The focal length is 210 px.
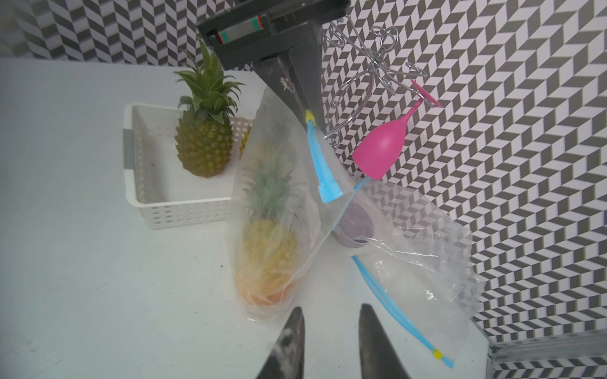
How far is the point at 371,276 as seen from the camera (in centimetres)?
48.9

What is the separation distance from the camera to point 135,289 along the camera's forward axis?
31.1 centimetres

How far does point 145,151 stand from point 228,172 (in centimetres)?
15.8

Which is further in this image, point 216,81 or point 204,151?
point 204,151

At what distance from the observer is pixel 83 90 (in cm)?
45.7

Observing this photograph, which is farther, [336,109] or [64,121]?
[336,109]

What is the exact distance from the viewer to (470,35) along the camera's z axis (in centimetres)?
42.8

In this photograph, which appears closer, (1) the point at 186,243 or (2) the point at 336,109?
(1) the point at 186,243

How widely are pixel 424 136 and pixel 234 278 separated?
0.54m

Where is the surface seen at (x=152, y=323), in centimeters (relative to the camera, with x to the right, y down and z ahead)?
(-22.7, 16.8, 29.7)

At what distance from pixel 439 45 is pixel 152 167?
0.65m

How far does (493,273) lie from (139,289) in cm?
76.2

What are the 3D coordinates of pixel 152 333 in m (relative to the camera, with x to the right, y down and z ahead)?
(-0.222, 0.177, 0.292)

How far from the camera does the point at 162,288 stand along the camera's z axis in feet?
1.06

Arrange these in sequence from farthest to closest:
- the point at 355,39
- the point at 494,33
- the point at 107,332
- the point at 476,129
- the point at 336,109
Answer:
the point at 336,109 > the point at 355,39 > the point at 476,129 > the point at 494,33 > the point at 107,332

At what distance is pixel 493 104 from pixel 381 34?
0.30m

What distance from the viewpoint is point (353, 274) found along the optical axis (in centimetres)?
49.5

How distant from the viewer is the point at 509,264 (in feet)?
1.71

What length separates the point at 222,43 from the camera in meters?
0.15

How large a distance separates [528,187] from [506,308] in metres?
0.31

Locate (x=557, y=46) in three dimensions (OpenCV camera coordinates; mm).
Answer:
(416, -238, 361)

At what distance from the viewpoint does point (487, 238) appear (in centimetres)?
53.4

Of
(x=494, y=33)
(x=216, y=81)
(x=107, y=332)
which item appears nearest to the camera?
(x=107, y=332)
